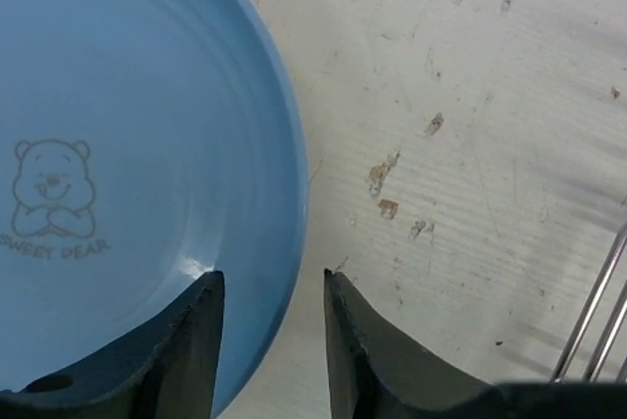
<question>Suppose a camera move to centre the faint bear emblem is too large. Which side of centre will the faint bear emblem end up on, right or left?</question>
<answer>right</answer>
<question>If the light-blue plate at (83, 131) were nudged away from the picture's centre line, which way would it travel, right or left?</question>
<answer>left</answer>
